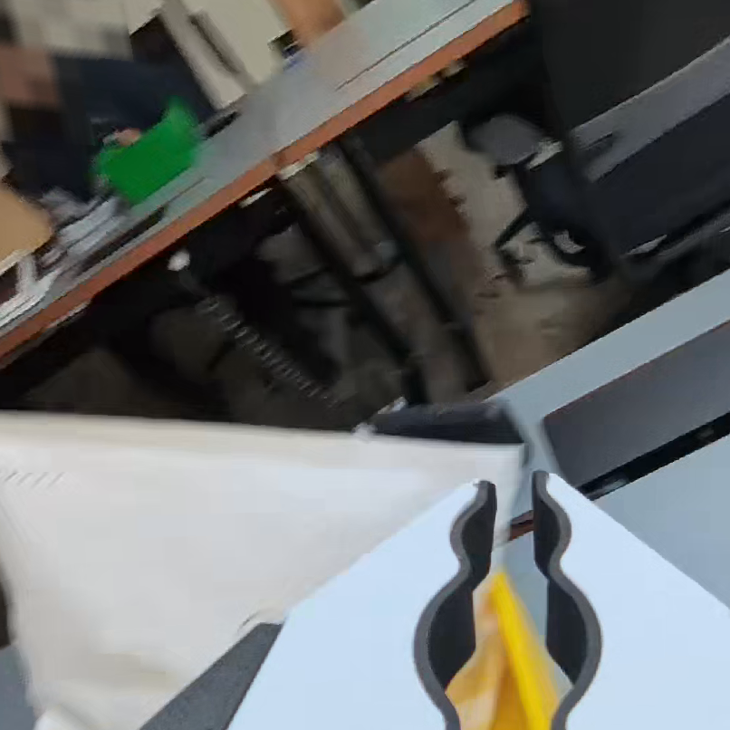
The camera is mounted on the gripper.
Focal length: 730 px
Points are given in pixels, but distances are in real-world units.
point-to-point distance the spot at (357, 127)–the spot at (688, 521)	1.36 meters
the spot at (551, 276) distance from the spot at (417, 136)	0.80 meters
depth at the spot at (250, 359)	2.85 meters
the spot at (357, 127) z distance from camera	1.66 meters
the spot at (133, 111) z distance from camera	2.06 meters
